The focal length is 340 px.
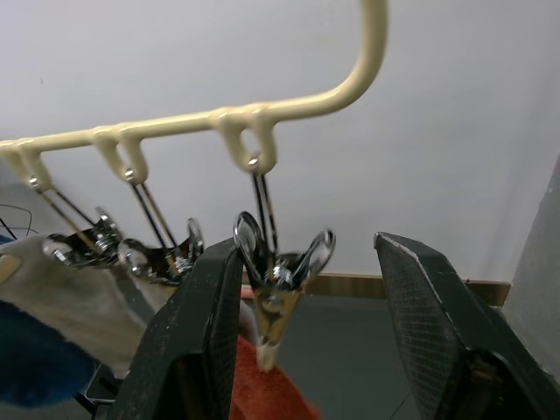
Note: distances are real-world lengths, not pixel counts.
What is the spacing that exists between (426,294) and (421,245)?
18 mm

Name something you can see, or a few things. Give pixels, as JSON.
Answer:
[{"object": "shiny spring clip", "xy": [277, 288]}]

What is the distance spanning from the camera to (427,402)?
7.1cm

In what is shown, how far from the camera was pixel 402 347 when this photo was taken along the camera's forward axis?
0.085 m

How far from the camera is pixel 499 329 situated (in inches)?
2.44

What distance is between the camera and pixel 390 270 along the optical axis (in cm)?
9.6

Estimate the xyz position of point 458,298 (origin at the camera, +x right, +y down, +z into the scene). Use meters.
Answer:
(0.035, 0.018, 0.067)

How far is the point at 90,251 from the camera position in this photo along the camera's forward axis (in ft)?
0.700

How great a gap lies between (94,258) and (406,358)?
0.644 feet

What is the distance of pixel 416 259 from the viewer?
0.258 ft

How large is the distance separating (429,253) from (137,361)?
0.066 m

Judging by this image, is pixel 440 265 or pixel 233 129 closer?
pixel 440 265

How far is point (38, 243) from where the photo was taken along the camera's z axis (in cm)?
20.4

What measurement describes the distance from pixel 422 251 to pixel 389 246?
0.016m

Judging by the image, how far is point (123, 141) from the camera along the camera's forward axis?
17.6 cm

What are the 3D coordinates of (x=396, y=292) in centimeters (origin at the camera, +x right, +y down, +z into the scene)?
(3.1, 2.3, 9.1)
